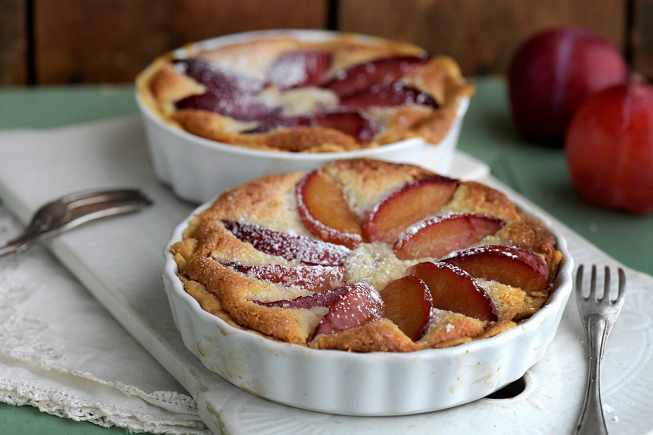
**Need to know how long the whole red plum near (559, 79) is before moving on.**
approximately 2.4 inches

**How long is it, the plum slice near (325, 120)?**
approximately 2.3 inches

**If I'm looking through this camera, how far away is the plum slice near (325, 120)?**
approximately 18.3 inches

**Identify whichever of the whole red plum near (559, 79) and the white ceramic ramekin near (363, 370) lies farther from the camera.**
the whole red plum

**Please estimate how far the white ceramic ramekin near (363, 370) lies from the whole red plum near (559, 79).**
approximately 10.3 inches

